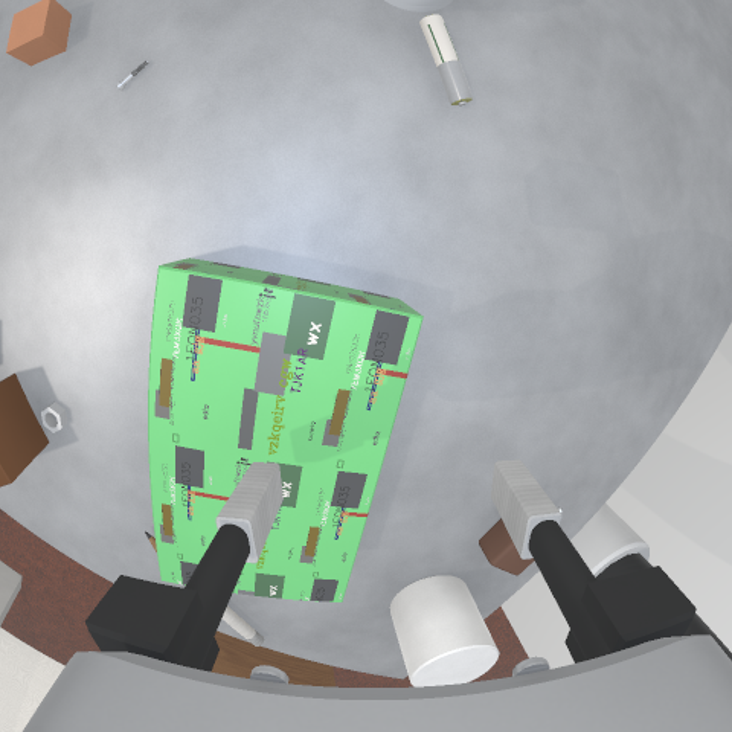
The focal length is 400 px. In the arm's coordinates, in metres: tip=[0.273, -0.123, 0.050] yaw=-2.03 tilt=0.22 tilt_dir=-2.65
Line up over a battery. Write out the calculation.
Battery: pixel (446, 60)
Going straight down, the gripper lands at: (373, 441)
Error right in the image ≈ 0.036 m
Error up in the image ≈ 0.155 m
Image right, in the arm's axes = (cos(yaw), sin(yaw)) = (cos(-2.03), sin(-2.03)) = (-0.443, -0.896)
Image up, in the arm's axes = (-sin(yaw), cos(yaw)) = (0.896, -0.443)
Move = error right · image right + error up · image up = 0.036 · (-0.443, -0.896) + 0.155 · (0.896, -0.443) = (0.123, -0.101) m
New position = tip + move = (0.273, -0.123) + (0.123, -0.101) = (0.396, -0.224) m
Distance to move = √(0.123² + (-0.101)²) = 0.159 m
Lined up already (within 0.02 m)? 0.159 ≥ 0.02, so no
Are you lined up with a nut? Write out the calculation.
Nut: pixel (51, 420)
Going straight down, the gripper lands at: (373, 441)
Error right in the image ≈ -0.164 m
Error up in the image ≈ -0.001 m
Image right, in the arm's axes = (cos(yaw), sin(yaw)) = (cos(-2.03), sin(-2.03)) = (-0.443, -0.896)
Image up, in the arm's axes = (-sin(yaw), cos(yaw)) = (0.896, -0.443)
Move = error right · image right + error up · image up = -0.164 · (-0.443, -0.896) + (-0.001) · (0.896, -0.443) = (0.072, 0.147) m
New position = tip + move = (0.273, -0.123) + (0.072, 0.147) = (0.345, 0.024) m
Distance to move = √(0.072² + 0.147²) = 0.164 m
Lined up (within 0.02 m)? 0.164 ≥ 0.02, so no
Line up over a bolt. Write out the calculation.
Bolt: pixel (130, 77)
Going straight down, the gripper lands at: (373, 441)
Error right in the image ≈ -0.100 m
Error up in the image ≈ 0.156 m
Image right, in the arm's axes = (cos(yaw), sin(yaw)) = (cos(-2.03), sin(-2.03)) = (-0.443, -0.896)
Image up, in the arm's axes = (-sin(yaw), cos(yaw)) = (0.896, -0.443)
Move = error right · image right + error up · image up = -0.100 · (-0.443, -0.896) + 0.156 · (0.896, -0.443) = (0.184, 0.020) m
New position = tip + move = (0.273, -0.123) + (0.184, 0.020) = (0.457, -0.103) m
Distance to move = √(0.184² + 0.020²) = 0.185 m
Lined up already (within 0.02 m)? 0.185 ≥ 0.02, so no
